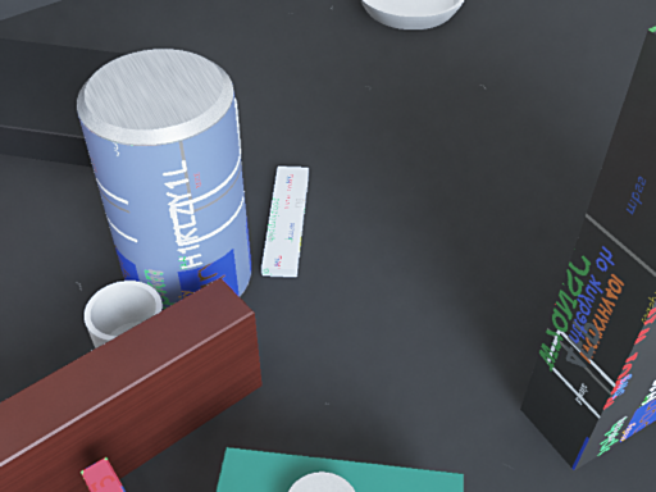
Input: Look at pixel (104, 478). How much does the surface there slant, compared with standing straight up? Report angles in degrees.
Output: 90°
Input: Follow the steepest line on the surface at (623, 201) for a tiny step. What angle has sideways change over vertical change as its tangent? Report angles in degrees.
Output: 0°
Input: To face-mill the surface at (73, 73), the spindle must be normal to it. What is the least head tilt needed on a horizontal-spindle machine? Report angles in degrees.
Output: 90°
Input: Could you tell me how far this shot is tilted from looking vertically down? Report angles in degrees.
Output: 43°
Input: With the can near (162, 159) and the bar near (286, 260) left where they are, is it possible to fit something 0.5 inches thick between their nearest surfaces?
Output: no
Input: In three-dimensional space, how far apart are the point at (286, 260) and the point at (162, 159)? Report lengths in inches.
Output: 4.7 inches
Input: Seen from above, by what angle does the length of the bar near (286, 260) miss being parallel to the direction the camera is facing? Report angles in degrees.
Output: 3°
